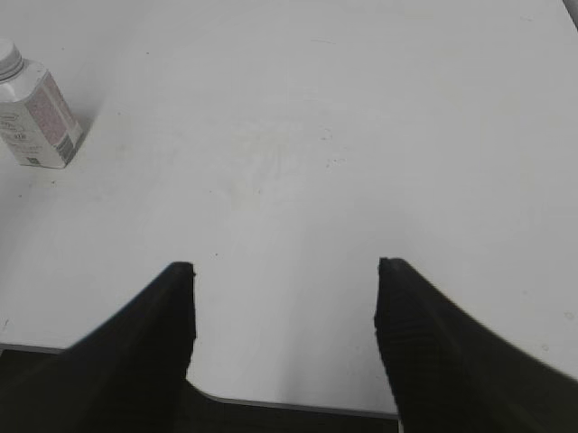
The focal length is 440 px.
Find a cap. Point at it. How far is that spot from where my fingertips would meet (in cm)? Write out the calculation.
Where the fingertips would meet: at (286, 293), depth ≈ 12.1 cm
Cap: at (8, 59), depth ≈ 36.2 cm
Ahead = object depth - fingertip depth = 36.2 - 12.1 = 24.1 cm
Right of the fingertips ≈ -22.8 cm
Down from the fingertips ≈ -13.9 cm
Straight-line distance = sqrt(ahead^2 + right^2 + down^2) = sqrt(24.1^2 + (-22.8)^2 + (-13.9)^2) = 36.0 cm
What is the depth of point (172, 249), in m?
0.382
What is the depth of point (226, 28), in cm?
58.4
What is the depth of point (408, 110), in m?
0.479
